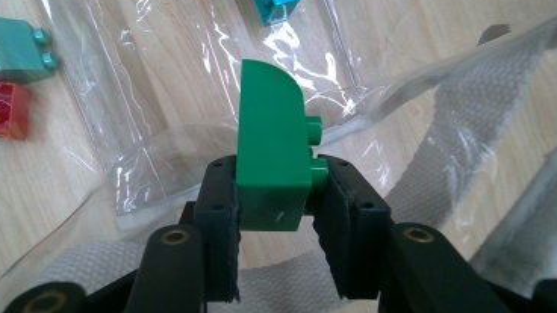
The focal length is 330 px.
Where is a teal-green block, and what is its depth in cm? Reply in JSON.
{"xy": [11, 58], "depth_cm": 18.4}
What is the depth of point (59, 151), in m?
0.213
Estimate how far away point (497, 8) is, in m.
0.283
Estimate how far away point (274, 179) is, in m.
0.087
